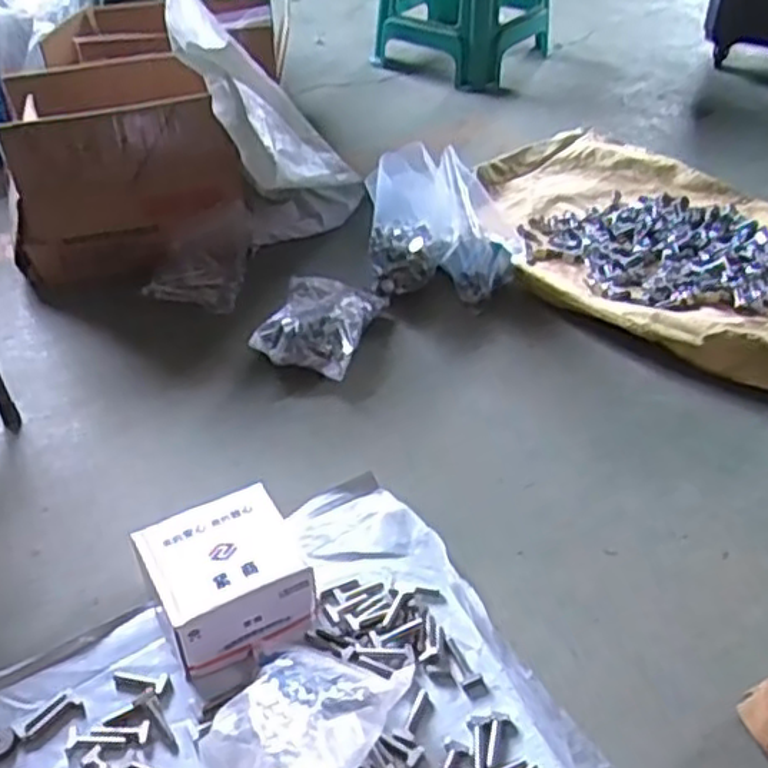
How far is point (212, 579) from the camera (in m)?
0.786
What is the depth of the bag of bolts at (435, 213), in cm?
125.4
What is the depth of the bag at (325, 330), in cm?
119.0
